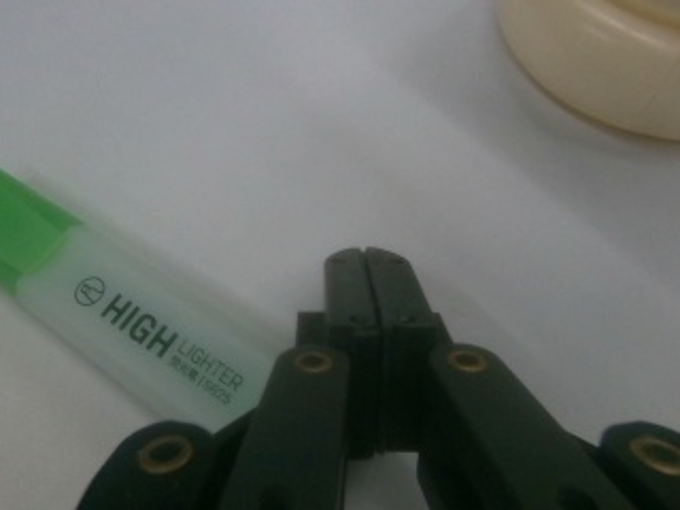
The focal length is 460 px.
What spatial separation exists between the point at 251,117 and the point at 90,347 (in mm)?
83

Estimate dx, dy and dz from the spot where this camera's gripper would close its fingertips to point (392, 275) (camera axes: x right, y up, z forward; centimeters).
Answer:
(0.6, 0.3, -2.2)

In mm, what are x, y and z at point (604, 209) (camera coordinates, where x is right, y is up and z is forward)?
(74, 13, 133)

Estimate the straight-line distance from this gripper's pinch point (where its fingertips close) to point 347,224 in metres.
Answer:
0.02

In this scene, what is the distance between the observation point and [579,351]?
116 mm

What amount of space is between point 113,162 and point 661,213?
162mm

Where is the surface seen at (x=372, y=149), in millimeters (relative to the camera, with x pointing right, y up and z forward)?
(10, 32, 142)

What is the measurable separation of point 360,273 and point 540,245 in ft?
0.21

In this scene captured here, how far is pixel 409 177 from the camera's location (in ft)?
0.45

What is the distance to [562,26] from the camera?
12.0 centimetres

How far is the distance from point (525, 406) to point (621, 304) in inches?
3.02

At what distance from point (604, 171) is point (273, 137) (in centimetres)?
9.9

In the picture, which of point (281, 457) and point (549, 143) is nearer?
point (281, 457)

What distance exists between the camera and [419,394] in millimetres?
76

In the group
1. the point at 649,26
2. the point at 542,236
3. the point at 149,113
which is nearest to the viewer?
the point at 649,26

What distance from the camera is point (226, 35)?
0.16 meters

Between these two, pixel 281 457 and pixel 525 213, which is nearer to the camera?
pixel 281 457

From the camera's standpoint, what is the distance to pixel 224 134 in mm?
145

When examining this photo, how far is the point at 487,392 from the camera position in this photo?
2.52 inches

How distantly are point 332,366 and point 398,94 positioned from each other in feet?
0.36

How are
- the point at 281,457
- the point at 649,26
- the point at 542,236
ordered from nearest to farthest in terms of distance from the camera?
the point at 281,457 < the point at 649,26 < the point at 542,236

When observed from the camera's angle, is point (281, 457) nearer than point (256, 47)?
Yes

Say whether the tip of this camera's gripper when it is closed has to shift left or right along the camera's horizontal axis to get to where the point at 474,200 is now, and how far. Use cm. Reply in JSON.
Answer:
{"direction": "right", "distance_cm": 3.5}

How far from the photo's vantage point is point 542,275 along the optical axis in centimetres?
12.4

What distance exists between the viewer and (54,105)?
151mm

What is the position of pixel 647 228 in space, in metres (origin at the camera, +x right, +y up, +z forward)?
(0.084, 0.007, 0.130)

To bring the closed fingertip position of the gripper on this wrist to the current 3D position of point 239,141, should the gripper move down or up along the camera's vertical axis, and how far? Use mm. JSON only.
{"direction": "up", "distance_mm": 42}
